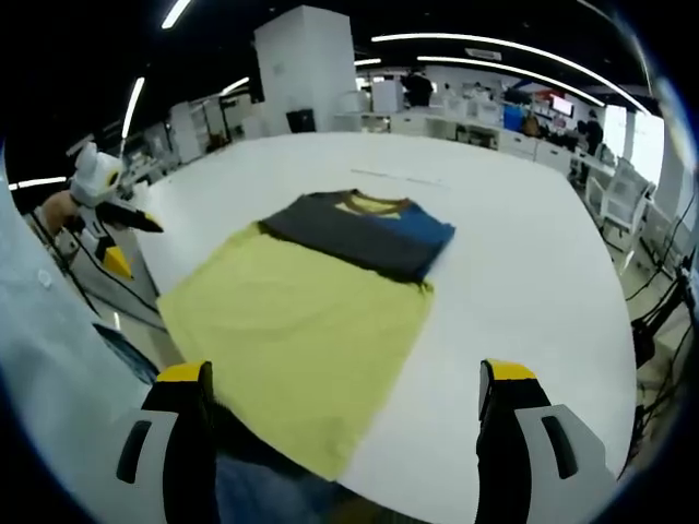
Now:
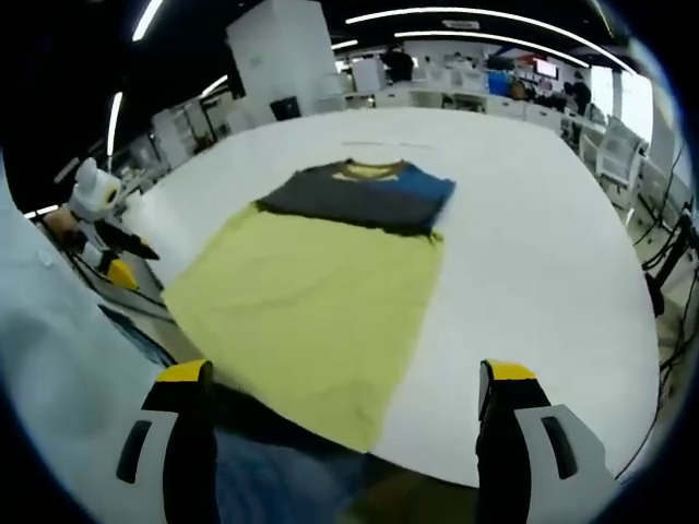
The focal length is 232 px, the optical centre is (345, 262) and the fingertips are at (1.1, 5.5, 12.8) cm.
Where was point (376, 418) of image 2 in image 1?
[346, 454]
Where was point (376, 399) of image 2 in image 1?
[348, 437]
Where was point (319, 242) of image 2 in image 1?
[314, 277]
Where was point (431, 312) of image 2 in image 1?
[410, 363]
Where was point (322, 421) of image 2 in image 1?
[296, 448]
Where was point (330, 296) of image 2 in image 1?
[318, 334]
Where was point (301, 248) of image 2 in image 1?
[296, 280]
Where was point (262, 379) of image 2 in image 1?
[245, 402]
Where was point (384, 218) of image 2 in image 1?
[380, 261]
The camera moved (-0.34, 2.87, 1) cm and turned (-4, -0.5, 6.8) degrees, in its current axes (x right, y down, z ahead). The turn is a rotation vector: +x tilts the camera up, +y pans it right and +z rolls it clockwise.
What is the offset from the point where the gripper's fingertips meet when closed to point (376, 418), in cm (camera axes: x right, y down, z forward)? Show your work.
In image 1: (346, 454)
Lens distortion: too large to triangulate
Depth by eye: about 14.4 cm
Right of the camera: about 2.4 cm
Down from the camera: about 11.7 cm
Offset = (right, down, depth) - fingertips = (2.4, 11.7, 14.4) - (1.1, 5.5, 12.8) = (1.3, 6.2, 1.6) cm
Between the fingers? no
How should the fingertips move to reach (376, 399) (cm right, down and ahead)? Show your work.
In image 1: (348, 437)
Lens distortion: too large to triangulate
Depth by eye: about 15.6 cm
Right of the camera: about 2.4 cm
Down from the camera: about 10.6 cm
Offset = (right, down, depth) - fingertips = (2.4, 10.6, 15.6) - (1.1, 5.5, 12.8) = (1.3, 5.1, 2.8) cm
Between the fingers? no
